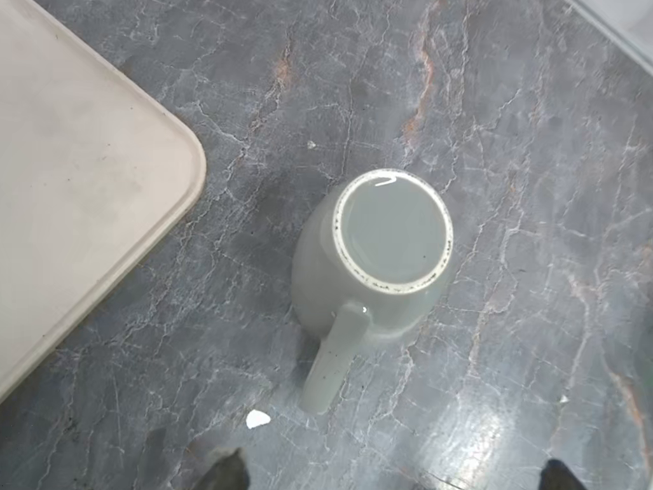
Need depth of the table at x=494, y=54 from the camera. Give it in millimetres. 339 millimetres, roughly.
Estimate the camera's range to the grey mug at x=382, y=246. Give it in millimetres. Depth: 173 millimetres.
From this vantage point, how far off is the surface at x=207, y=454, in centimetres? About 24.0 centimetres from the camera.
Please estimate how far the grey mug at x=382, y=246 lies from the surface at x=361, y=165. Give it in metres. The distance is about 0.135 metres.
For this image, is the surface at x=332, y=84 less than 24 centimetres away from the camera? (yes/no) No.
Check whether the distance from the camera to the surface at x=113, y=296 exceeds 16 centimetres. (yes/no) Yes.
